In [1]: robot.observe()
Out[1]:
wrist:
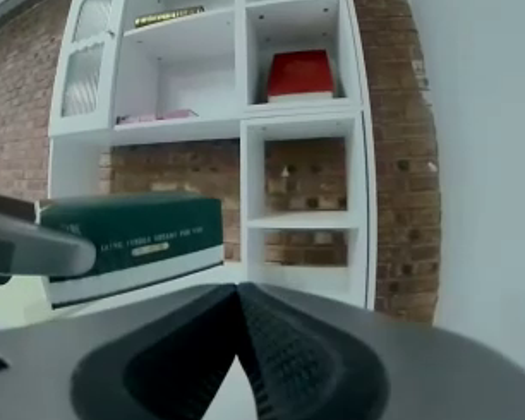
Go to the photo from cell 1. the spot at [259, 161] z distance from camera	755 millimetres
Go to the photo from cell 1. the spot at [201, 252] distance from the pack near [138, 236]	62 millimetres
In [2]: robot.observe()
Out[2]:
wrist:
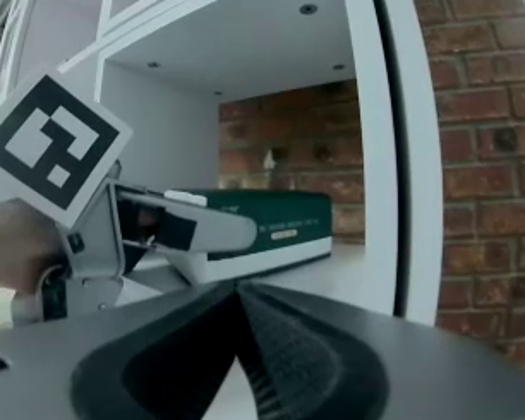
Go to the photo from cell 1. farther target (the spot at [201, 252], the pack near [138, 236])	the spot at [201, 252]
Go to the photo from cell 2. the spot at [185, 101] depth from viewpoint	350 millimetres
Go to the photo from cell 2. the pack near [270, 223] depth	232 millimetres
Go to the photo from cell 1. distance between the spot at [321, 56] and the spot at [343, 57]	128 millimetres
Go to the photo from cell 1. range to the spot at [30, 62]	1116 millimetres
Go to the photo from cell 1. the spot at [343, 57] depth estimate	607 millimetres
